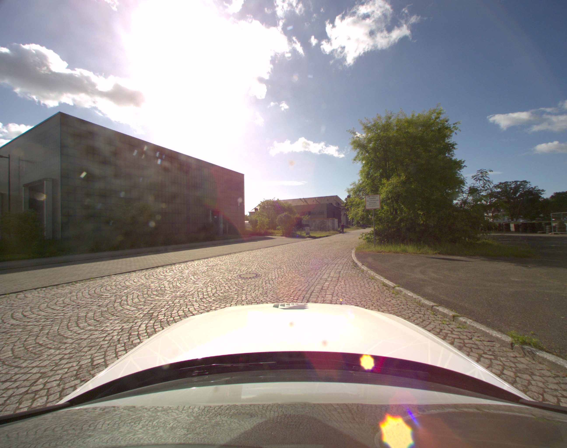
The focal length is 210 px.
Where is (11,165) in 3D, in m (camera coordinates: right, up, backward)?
(-27.76, 5.65, -21.36)

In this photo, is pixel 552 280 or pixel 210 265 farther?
pixel 210 265

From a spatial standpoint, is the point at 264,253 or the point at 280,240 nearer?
the point at 264,253

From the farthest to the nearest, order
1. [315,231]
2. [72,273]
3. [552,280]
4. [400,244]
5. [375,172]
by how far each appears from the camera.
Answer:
[315,231]
[375,172]
[400,244]
[72,273]
[552,280]

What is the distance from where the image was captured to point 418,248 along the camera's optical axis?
10.1 meters

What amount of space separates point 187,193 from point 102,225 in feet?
31.5

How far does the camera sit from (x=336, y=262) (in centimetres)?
834

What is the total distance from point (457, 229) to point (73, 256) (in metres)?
19.3

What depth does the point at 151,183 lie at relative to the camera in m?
22.6

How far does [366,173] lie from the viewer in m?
13.7

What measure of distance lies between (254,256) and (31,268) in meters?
8.21

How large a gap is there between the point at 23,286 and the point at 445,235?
16613 mm

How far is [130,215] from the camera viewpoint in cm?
1675

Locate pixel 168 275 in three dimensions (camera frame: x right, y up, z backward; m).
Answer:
(-3.57, -1.57, -6.36)

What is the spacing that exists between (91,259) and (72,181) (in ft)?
38.7

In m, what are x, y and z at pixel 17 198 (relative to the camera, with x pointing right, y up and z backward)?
(-26.30, 2.33, -20.69)

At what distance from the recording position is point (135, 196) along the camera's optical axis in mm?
21236

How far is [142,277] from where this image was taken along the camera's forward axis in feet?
20.6

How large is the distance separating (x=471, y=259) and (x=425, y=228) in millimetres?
4115

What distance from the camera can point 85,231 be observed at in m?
14.6

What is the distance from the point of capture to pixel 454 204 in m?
12.0

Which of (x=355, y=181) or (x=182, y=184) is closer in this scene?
(x=355, y=181)

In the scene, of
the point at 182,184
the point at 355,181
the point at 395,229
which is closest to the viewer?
the point at 395,229
